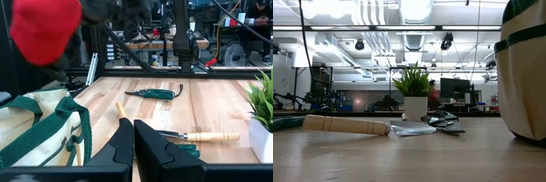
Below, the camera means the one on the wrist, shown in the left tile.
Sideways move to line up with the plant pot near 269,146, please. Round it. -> For the plant pot near 269,146: 22 cm right.
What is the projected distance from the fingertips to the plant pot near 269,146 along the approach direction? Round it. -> About 13 cm.
